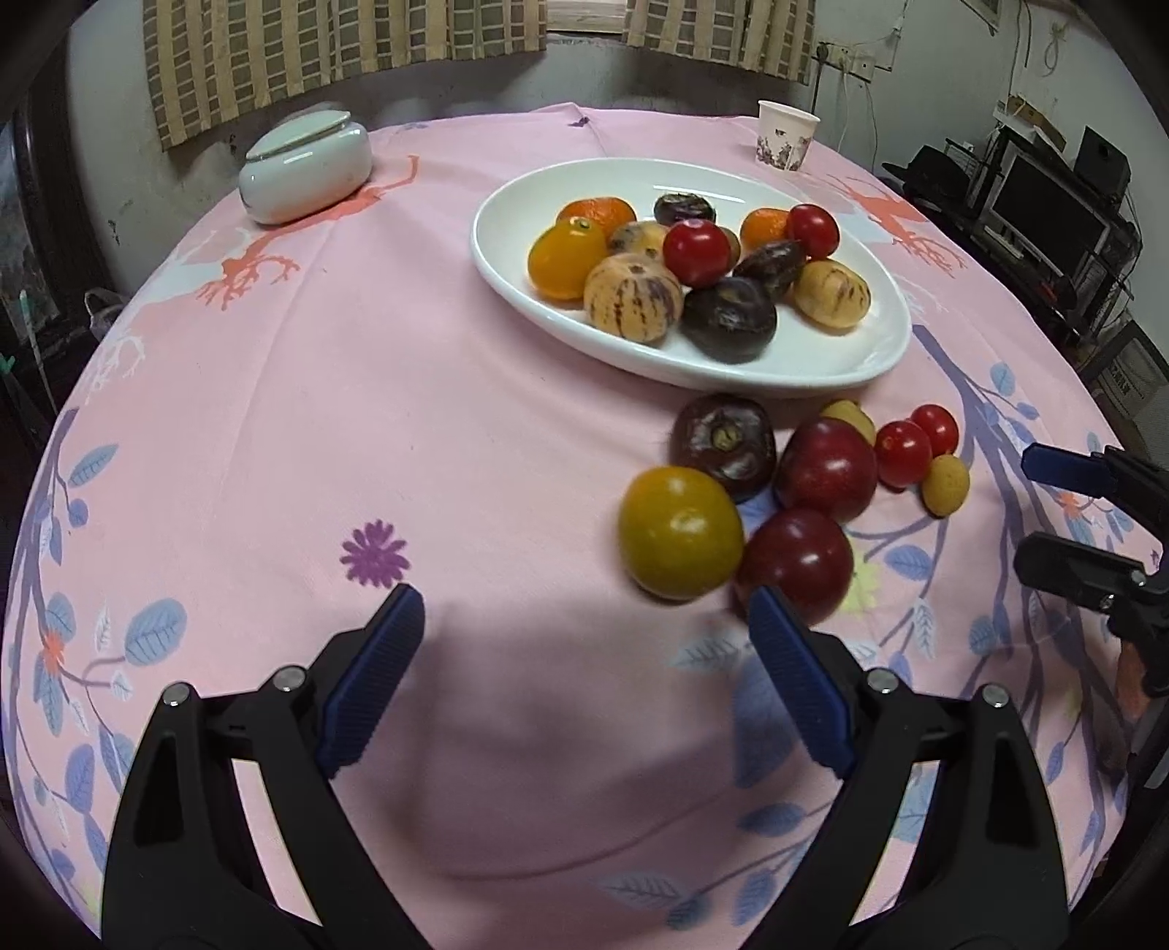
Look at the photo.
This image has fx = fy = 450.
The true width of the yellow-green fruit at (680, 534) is 3.8 centimetres.
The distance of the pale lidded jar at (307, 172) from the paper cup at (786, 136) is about 47.6 centimetres.
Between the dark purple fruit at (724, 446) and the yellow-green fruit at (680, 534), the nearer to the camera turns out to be the yellow-green fruit.
